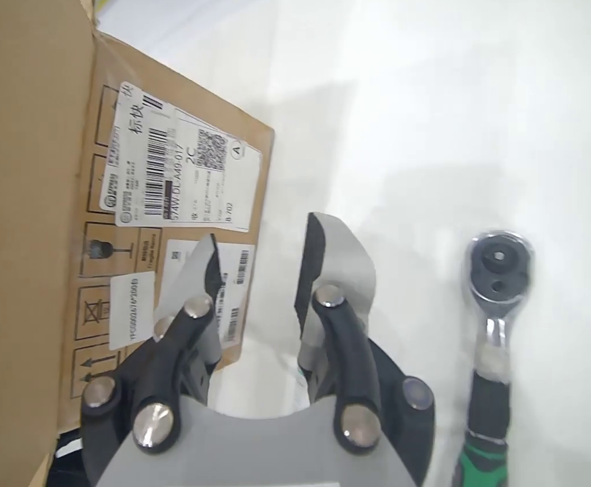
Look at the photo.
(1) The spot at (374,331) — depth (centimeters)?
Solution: approx. 21.5 cm
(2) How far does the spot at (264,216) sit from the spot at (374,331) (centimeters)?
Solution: approx. 13.7 cm
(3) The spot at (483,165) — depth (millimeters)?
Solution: approx. 174 mm
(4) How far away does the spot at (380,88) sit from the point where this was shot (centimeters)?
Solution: approx. 20.5 cm
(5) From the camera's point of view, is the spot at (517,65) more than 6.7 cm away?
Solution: yes
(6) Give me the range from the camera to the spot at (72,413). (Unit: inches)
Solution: approx. 6.3 in
